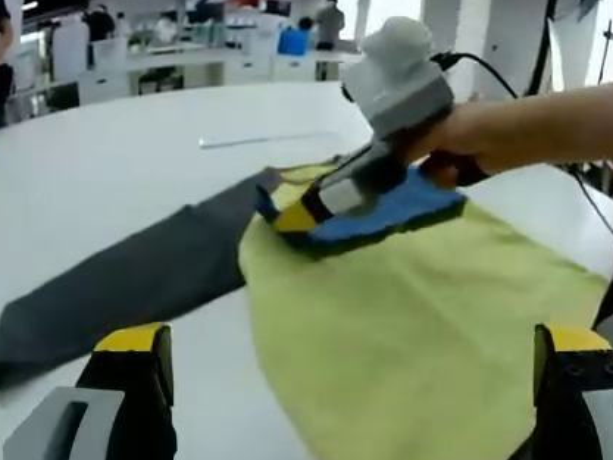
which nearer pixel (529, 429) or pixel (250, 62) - Pixel (529, 429)
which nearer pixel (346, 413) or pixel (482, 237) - Pixel (346, 413)
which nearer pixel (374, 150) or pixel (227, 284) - Pixel (374, 150)
